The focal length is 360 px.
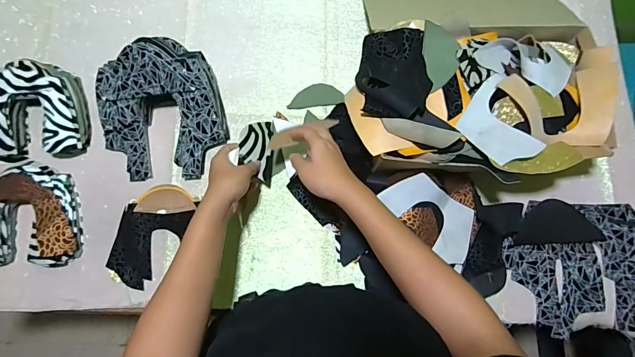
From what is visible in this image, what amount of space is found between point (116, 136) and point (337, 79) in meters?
0.386

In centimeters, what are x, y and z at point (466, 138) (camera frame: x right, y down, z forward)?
(20.4, -5.5, 48.7)

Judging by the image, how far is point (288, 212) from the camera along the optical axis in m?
0.576

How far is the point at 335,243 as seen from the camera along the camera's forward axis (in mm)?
562

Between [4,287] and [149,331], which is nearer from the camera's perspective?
[149,331]

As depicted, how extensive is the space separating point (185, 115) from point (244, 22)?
222 millimetres

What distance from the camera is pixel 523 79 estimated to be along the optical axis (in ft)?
1.605

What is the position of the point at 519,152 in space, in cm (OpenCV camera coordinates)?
(25.8, -3.4, 45.3)

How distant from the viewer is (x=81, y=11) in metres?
0.665

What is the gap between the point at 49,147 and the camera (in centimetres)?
57.0

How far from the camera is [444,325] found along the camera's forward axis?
1.141ft

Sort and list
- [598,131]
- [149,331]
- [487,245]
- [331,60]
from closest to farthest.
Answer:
1. [149,331]
2. [598,131]
3. [487,245]
4. [331,60]

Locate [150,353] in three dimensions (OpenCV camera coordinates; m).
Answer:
(-0.161, 0.169, 0.344)

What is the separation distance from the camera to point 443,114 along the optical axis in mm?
497

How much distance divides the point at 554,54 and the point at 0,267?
89.3cm

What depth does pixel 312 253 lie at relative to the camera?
0.564m

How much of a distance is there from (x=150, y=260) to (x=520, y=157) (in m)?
0.551

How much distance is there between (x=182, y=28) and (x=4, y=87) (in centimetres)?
29.6

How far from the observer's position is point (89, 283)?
552 mm

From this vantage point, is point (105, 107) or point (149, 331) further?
point (105, 107)

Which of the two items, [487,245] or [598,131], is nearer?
[598,131]

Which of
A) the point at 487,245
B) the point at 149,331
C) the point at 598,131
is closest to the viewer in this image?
the point at 149,331

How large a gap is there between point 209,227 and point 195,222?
0.019 meters
